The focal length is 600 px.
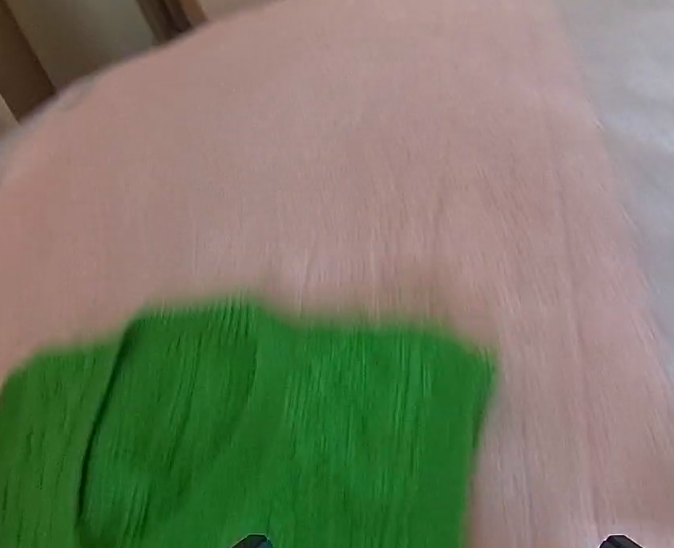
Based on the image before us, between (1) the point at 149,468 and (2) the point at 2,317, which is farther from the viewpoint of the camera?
(2) the point at 2,317

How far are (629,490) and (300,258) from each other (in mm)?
228

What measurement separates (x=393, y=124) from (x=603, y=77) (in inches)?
6.29

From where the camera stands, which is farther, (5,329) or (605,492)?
(5,329)

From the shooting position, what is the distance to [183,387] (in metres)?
0.291

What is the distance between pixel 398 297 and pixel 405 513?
116 mm

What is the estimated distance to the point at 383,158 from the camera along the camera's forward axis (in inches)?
15.90

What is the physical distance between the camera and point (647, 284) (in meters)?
0.238

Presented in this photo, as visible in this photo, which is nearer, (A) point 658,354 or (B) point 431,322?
(A) point 658,354

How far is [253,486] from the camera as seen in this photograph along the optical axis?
229mm

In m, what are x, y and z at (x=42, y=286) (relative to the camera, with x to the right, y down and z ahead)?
(-0.264, -0.001, 0.493)

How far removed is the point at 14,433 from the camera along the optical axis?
1.078ft

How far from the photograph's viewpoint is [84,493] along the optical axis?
0.268 m

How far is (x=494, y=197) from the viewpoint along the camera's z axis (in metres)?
0.323

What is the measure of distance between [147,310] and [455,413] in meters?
0.219

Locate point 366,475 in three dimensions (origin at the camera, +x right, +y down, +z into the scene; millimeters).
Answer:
(10, 75, 215)

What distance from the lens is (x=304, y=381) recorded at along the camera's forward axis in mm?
262

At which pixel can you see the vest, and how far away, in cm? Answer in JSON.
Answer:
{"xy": [285, 472], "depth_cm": 22.9}
